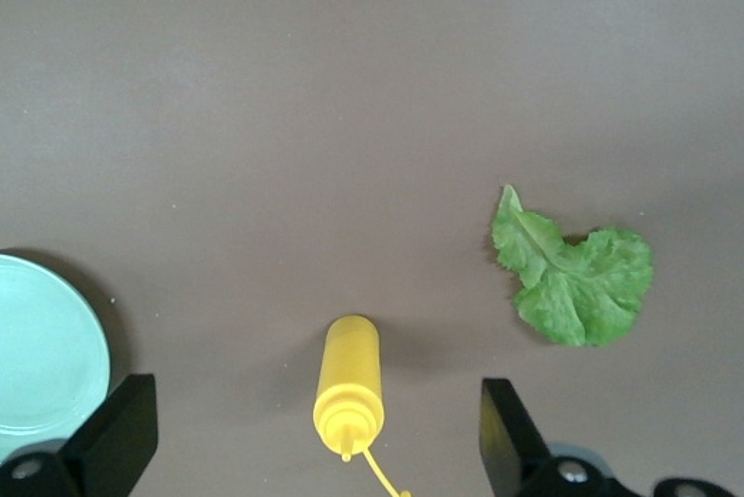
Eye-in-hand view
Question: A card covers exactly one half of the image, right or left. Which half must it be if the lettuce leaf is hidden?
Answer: Right.

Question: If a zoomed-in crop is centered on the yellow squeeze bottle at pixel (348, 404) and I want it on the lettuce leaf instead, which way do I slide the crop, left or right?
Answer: Right.

